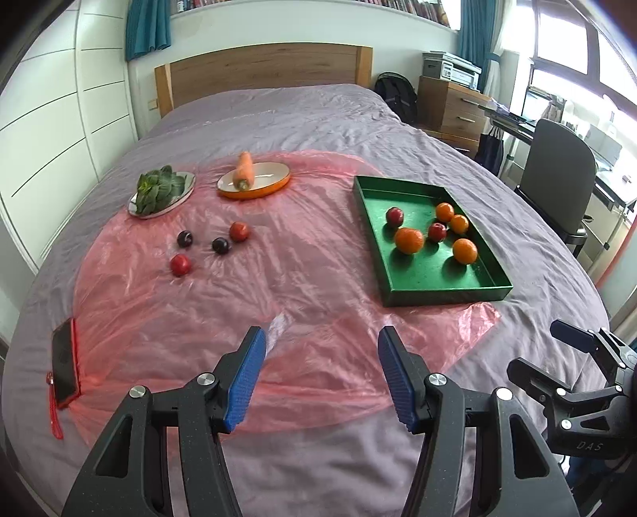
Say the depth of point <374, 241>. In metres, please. 0.342 metres.
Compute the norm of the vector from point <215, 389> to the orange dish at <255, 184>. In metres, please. 0.509 metres.
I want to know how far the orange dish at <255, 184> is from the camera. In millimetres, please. 511 millimetres.
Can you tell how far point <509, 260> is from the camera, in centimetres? 36.0 centimetres.
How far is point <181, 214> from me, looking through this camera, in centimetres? 42.9 centimetres.
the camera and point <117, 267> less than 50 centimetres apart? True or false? True.
